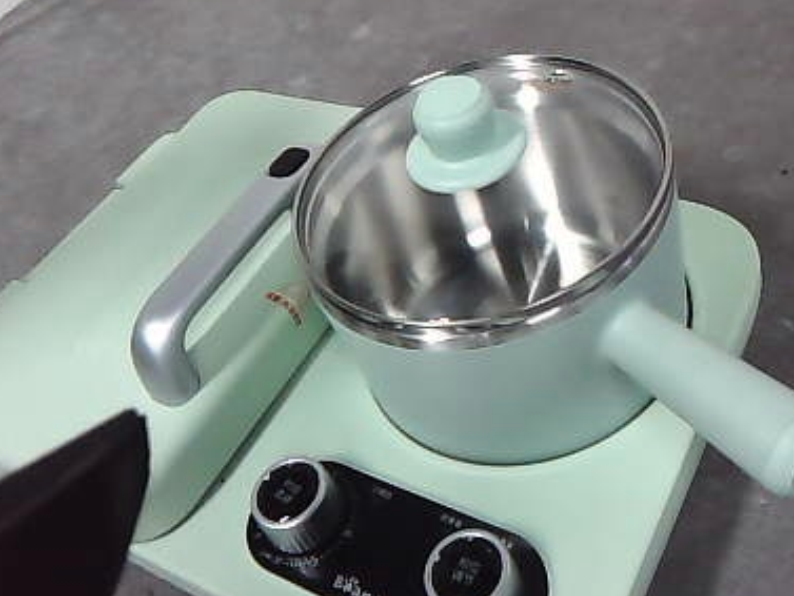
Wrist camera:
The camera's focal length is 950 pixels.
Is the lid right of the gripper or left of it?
right
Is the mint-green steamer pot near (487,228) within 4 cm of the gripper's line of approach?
no
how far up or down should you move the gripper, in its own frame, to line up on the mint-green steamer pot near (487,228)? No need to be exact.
down: 7 cm
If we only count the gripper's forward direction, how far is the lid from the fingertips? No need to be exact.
approximately 24 cm
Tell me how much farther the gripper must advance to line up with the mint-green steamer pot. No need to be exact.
approximately 24 cm
